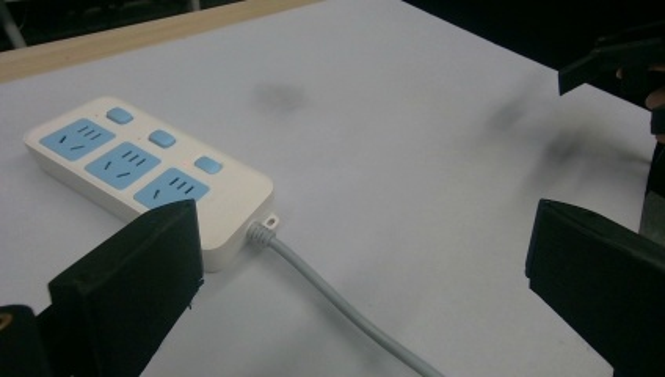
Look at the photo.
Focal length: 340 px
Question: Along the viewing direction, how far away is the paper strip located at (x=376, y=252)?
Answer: I can't find the paper strip in this picture.

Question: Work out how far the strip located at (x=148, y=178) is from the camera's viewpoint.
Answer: 22.2 cm

